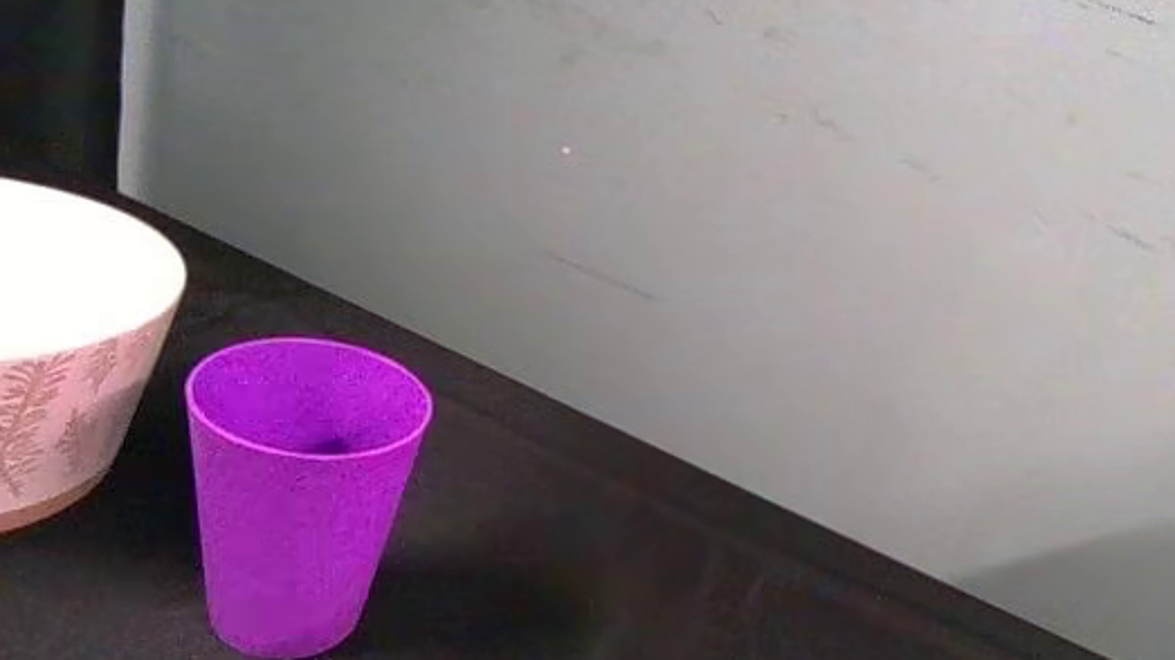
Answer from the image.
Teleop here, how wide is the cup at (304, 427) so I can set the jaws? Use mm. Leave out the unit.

54

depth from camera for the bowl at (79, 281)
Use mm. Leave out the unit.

325

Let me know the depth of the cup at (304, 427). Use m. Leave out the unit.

0.294

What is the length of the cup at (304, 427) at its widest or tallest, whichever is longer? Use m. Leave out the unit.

0.097

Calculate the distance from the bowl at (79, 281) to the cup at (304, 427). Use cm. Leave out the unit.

11.5

